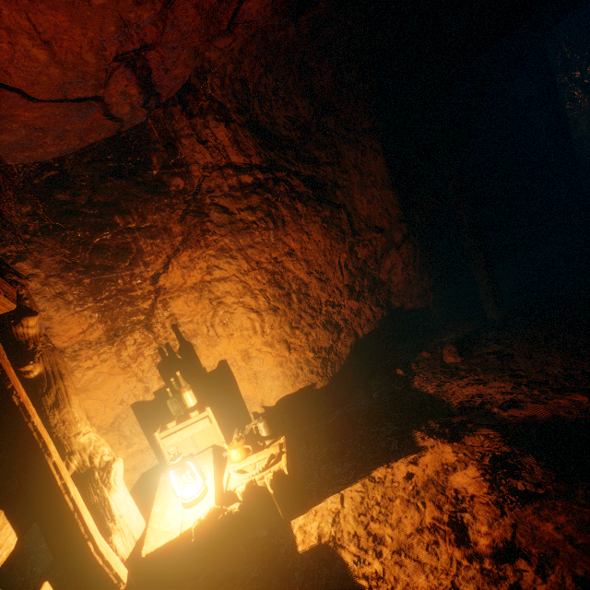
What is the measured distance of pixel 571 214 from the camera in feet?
18.5

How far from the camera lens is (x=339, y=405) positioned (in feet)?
13.9

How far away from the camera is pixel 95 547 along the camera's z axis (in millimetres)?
2002

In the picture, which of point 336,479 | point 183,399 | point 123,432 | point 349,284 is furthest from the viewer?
point 349,284

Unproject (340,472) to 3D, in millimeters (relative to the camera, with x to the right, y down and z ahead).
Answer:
(457, 1778, 2955)

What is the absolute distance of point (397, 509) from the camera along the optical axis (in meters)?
2.37

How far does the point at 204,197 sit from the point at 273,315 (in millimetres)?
1889

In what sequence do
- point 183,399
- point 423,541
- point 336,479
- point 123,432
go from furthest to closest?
point 123,432 > point 183,399 > point 336,479 > point 423,541

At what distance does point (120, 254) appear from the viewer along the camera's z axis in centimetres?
398

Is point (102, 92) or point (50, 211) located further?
point (50, 211)

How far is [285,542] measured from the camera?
99.1 inches

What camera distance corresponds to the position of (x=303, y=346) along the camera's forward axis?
14.3 ft

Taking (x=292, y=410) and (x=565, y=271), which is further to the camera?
(x=565, y=271)

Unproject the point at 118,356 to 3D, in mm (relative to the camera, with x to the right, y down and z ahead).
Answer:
(-2306, 801, 3854)

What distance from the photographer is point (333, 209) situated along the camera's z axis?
4.58m

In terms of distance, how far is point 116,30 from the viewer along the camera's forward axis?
240 cm

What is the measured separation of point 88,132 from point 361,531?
16.5 feet

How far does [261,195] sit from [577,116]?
7.07 meters

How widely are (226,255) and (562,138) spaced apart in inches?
251

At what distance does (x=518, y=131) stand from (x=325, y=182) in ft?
12.9

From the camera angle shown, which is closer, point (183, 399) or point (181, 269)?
point (183, 399)

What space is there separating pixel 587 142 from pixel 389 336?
19.9 ft

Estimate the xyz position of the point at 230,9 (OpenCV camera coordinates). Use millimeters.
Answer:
(-567, -2490, 2574)
